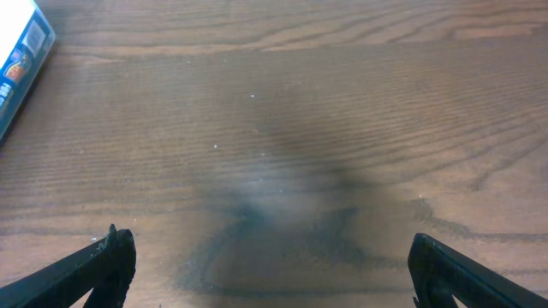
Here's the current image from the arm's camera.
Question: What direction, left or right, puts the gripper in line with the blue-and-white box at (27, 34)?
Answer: The blue-and-white box at (27, 34)? left.

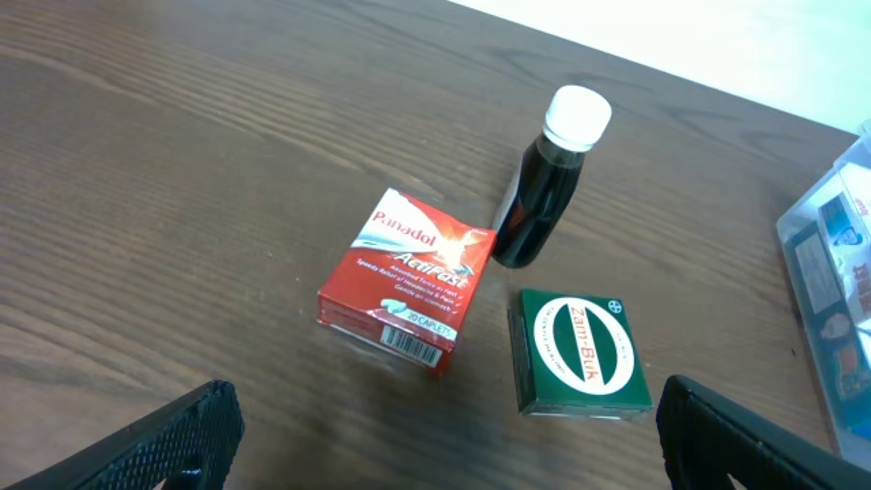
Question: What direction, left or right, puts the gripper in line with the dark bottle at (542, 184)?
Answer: The dark bottle at (542, 184)? right.

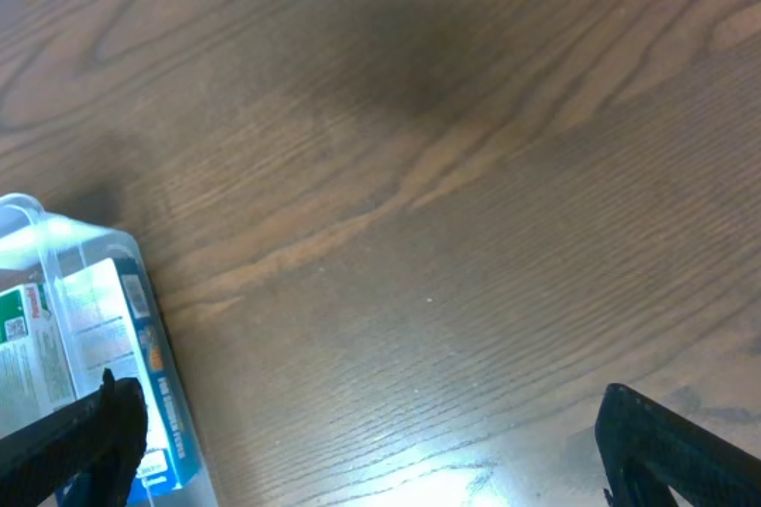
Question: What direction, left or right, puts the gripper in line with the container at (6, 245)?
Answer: The container at (6, 245)? left.

